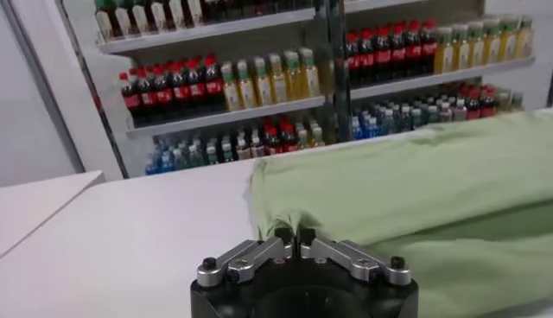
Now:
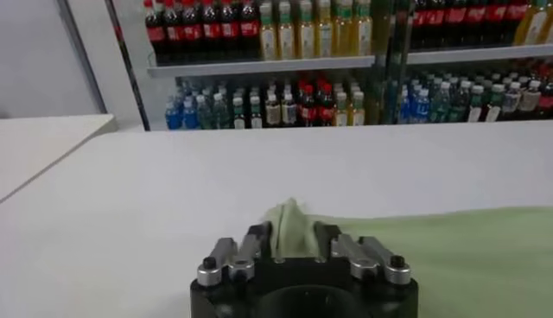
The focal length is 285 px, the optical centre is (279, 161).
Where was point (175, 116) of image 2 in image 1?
[155, 170]
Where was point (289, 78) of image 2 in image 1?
[255, 124]
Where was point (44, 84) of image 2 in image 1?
[25, 158]
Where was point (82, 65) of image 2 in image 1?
[63, 136]
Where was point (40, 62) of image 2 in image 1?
[21, 139]
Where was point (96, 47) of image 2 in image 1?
[75, 119]
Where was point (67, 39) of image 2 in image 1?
[48, 114]
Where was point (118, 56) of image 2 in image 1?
[97, 124]
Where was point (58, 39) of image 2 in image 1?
[39, 116]
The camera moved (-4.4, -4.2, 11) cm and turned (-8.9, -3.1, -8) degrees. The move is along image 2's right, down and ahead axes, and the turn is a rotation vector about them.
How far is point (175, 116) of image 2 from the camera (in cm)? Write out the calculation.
Match in image 1: (155, 170)
Lens distortion: small
Without the rotation = (155, 170) rotated by (8.9, 3.1, 8) degrees = (175, 110)
Parallax in y = 110 - 116 = -6 px, too small to triangulate
Depth by eye ≈ 109.3 cm
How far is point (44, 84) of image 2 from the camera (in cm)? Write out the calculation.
Match in image 1: (25, 158)
Lens distortion: small
Without the rotation = (25, 158) rotated by (8.9, 3.1, 8) degrees = (52, 81)
Parallax in x = 52 - 44 = 8 px, too small to triangulate
Depth by eye ≈ 172.2 cm
